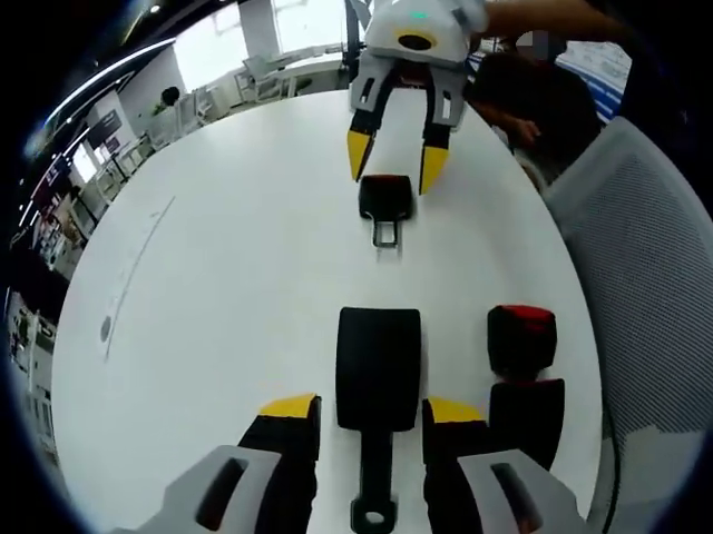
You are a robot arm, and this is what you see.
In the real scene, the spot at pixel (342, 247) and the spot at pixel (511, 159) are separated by 300 mm, point to point.
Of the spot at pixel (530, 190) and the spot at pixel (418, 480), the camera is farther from the spot at pixel (530, 190).
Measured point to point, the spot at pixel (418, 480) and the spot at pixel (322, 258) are 187 mm apart.
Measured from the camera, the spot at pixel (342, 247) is 202 mm away.
